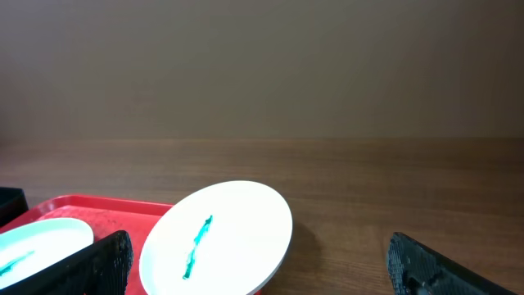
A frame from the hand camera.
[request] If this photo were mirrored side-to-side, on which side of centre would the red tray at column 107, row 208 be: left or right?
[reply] right
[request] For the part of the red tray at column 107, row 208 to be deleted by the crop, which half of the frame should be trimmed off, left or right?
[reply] left
